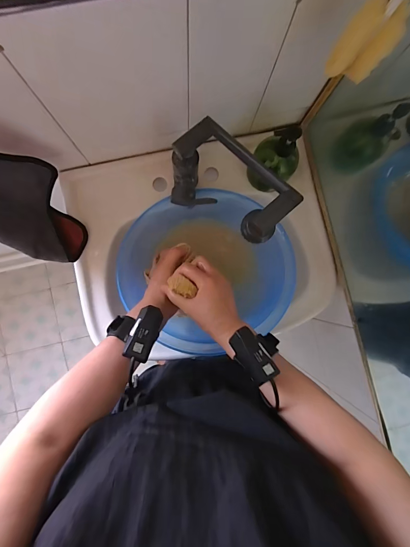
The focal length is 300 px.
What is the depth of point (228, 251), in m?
0.511
